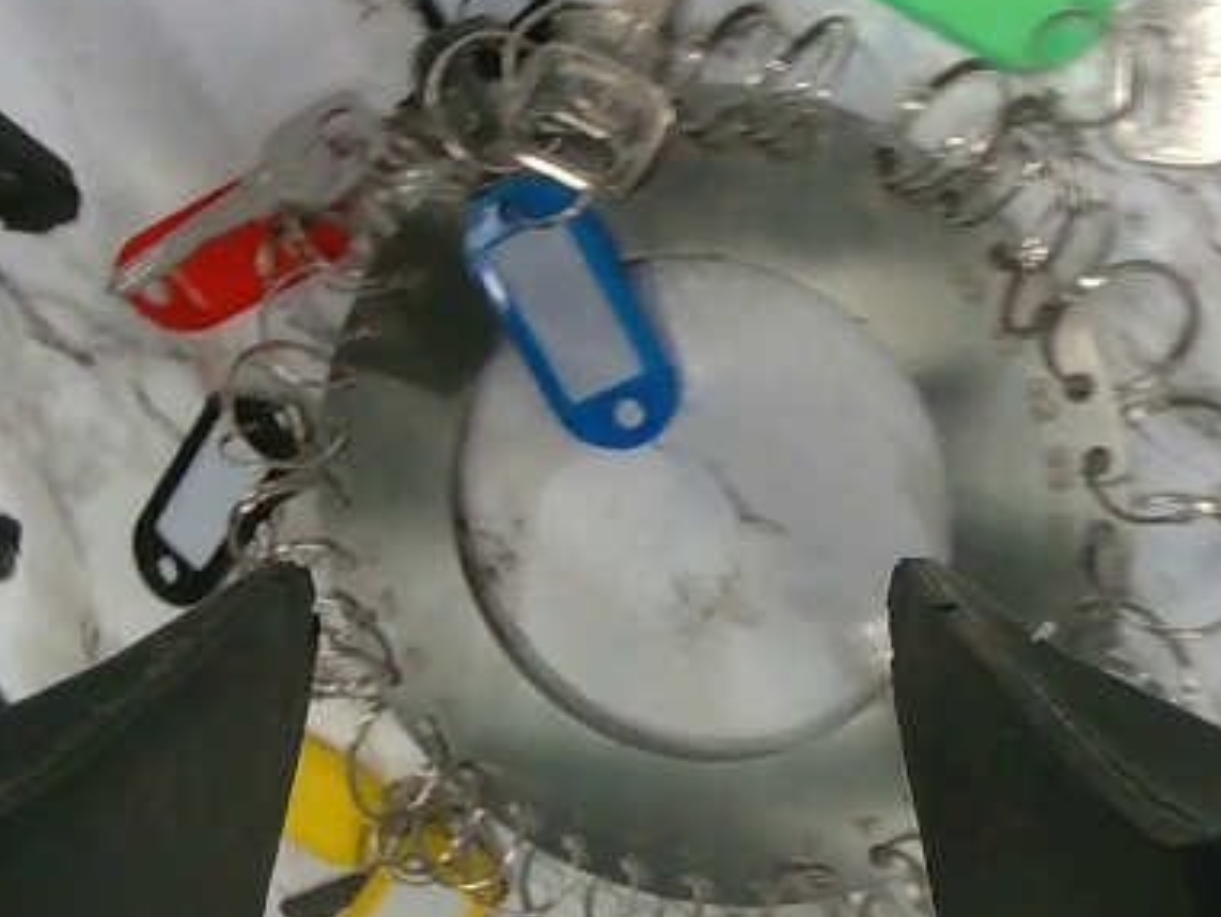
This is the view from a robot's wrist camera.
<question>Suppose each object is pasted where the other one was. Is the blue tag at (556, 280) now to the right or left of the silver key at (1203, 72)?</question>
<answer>Right</answer>
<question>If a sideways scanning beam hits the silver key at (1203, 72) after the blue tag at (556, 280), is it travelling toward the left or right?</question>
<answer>Right</answer>
